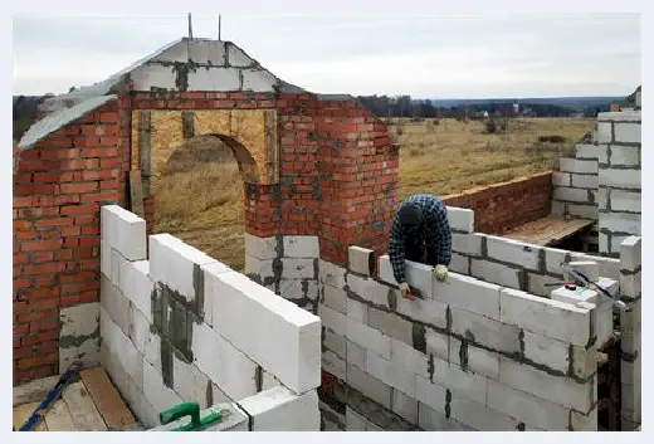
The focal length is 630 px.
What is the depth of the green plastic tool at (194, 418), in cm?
264.6
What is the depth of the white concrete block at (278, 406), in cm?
281.8
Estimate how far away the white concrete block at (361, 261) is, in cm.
669.9
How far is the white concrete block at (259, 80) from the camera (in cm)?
676.6
